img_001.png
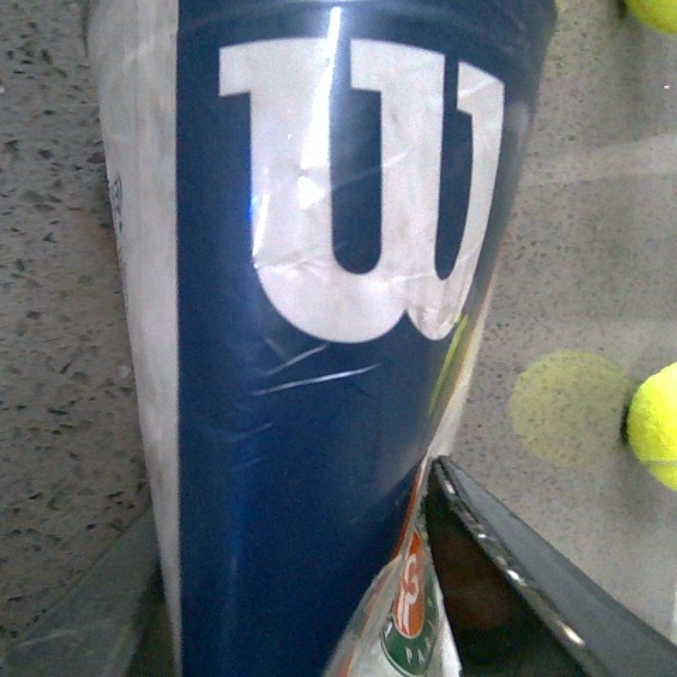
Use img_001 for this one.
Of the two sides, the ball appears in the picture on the right.
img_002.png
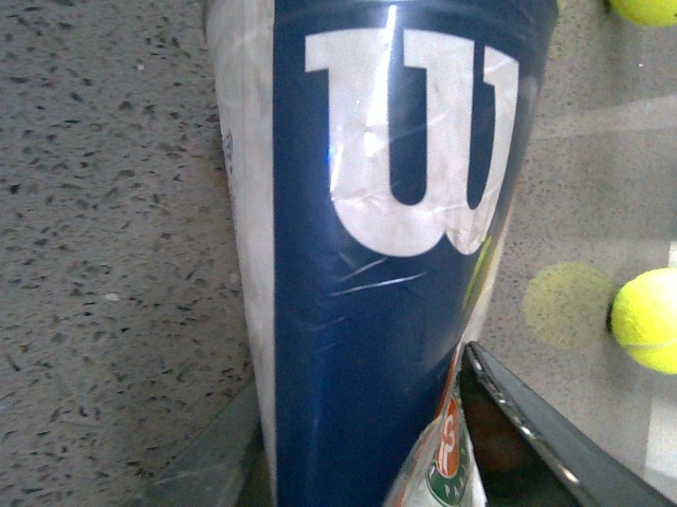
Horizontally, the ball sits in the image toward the right.
